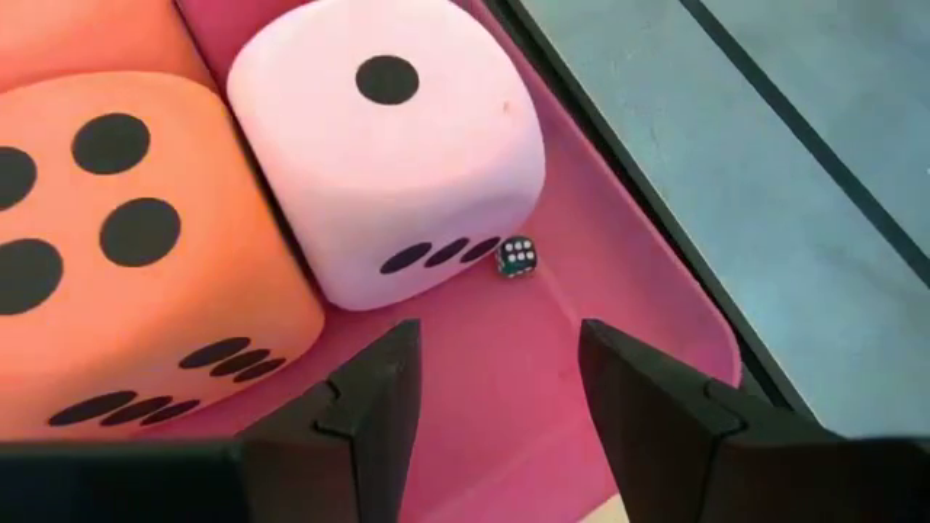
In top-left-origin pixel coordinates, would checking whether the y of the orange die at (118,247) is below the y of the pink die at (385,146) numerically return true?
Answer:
no
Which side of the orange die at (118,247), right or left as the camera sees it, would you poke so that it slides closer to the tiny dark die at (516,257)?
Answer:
left
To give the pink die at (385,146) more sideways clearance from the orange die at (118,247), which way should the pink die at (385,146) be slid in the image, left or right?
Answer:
right
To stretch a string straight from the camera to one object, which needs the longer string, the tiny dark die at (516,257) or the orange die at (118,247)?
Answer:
the tiny dark die
